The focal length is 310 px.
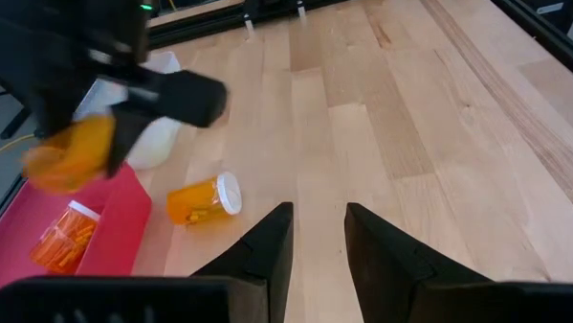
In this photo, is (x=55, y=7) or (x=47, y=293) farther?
(x=55, y=7)

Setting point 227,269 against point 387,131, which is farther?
point 387,131

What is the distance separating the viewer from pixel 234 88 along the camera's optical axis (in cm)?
51.2

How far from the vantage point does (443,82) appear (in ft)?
1.315

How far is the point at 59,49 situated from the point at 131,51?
2.27 inches

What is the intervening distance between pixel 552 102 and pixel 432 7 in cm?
28.9

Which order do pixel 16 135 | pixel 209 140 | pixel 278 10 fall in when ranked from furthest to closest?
pixel 16 135 > pixel 278 10 > pixel 209 140

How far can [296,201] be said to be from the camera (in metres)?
0.332

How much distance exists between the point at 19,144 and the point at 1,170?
290mm

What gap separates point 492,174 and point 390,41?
28.7 cm

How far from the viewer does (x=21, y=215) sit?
1.113 feet

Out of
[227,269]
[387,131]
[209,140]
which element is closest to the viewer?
[227,269]

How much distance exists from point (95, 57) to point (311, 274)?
9.04 inches

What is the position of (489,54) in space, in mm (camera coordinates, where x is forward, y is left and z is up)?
(419, -279, 147)

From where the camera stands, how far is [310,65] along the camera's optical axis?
0.503m

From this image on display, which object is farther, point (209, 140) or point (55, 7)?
point (209, 140)

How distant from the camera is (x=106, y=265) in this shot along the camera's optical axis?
287mm

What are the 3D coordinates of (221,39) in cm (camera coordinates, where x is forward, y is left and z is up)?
(64.8, 13.5, 25.3)

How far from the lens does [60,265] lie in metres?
0.302

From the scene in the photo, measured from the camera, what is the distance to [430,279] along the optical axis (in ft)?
0.185

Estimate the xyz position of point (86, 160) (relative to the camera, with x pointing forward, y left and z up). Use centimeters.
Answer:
(23.3, 15.0, 0.1)

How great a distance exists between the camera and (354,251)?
9.1 centimetres

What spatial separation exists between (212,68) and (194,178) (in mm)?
265
